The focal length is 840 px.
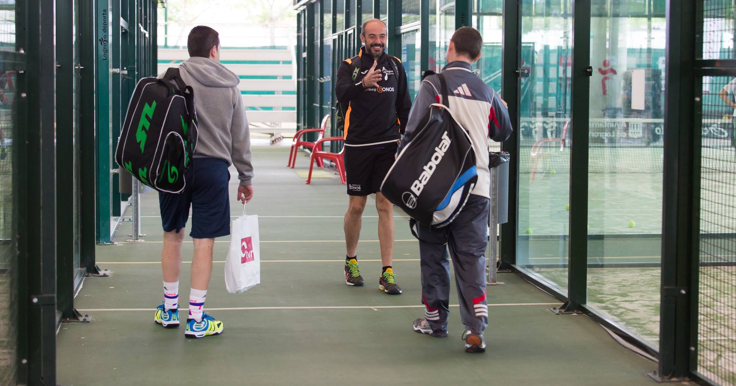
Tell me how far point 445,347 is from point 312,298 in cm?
128

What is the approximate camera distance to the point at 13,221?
3.28 meters

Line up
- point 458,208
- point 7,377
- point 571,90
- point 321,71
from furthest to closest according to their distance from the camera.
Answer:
point 321,71
point 571,90
point 458,208
point 7,377

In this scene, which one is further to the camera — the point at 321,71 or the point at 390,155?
the point at 321,71

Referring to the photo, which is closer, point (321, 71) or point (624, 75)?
point (624, 75)

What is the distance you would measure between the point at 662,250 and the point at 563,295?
5.17 feet

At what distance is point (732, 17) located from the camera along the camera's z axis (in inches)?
134

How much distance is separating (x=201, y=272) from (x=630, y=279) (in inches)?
120

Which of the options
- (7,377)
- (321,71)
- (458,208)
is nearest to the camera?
(7,377)

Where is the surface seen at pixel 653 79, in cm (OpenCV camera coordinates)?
(179, -71, 527)

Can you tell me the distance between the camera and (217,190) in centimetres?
416

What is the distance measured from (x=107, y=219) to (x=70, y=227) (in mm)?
2712

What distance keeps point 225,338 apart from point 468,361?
1.24 meters

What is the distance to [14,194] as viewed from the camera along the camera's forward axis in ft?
10.7

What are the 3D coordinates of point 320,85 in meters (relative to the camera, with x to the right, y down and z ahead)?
(-1.03, -2.33, 18.14)

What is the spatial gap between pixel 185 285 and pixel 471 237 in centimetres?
229

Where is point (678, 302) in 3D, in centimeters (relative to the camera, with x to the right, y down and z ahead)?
(136, 48, 366)

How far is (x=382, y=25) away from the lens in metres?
5.27

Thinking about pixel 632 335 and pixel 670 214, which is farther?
pixel 632 335

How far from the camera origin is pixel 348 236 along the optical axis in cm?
552

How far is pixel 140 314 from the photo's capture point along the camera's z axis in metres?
4.76

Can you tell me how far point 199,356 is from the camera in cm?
397

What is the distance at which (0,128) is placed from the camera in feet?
9.87
